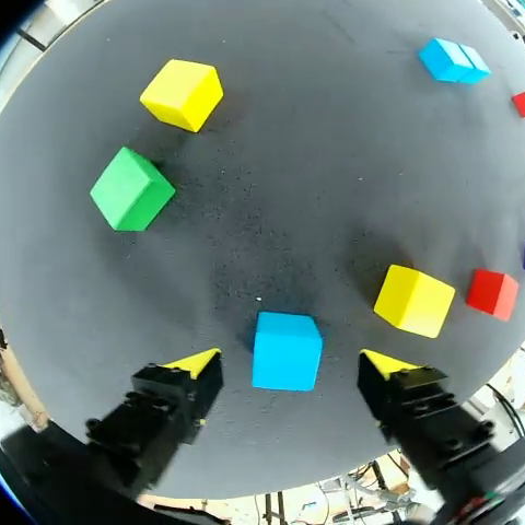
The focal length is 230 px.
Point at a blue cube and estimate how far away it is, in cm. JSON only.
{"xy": [287, 338], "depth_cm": 9.5}
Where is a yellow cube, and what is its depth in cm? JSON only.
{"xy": [413, 301], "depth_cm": 9.8}
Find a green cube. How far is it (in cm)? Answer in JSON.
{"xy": [131, 191], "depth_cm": 8.1}
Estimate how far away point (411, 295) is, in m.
0.099
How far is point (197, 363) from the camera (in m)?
0.083
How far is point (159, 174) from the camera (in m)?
0.102
